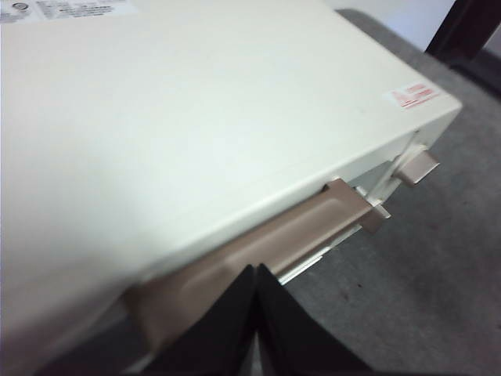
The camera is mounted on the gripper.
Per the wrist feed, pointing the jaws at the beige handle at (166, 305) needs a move down.
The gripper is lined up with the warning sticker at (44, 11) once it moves 14 cm to the left and 10 cm up.
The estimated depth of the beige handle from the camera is 14 cm.
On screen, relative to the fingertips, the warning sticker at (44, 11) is higher.
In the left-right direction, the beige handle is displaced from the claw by 4 cm to the left.
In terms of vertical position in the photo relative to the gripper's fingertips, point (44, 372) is further down.
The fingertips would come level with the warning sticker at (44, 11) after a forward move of 15 cm.
